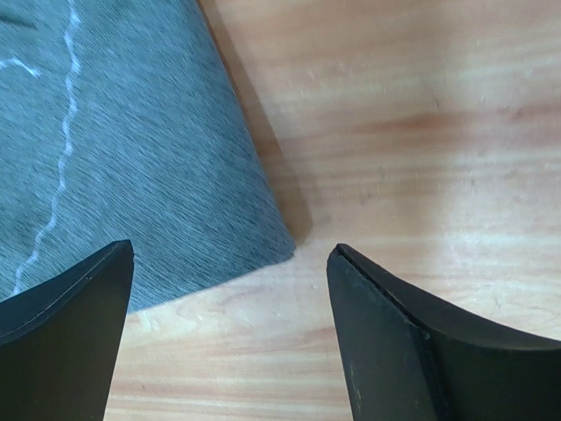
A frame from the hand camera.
What is the true 3D distance from the napkin at (75, 130) to pixel (220, 79), in mm? Roughly is fine.

87 millimeters

In terms of distance from the camera, does pixel (507, 135) exceed the napkin at (75, 130)? Write 1 for yes and 0 for no.

0

Determine whether pixel (220, 79) is positioned at a distance of less than 100 millimeters from the camera. Write 1 for yes and 0 for no.

0

How far is it from pixel (136, 101) over to pixel (507, 135), in mm? Roughly is fine.

164 millimeters

Depth estimate for pixel (142, 144), please. Answer in mm. Roughly is fine.

215 millimeters

Report the depth value at pixel (491, 192). Answer in mm. Roughly is fine.

185 millimeters

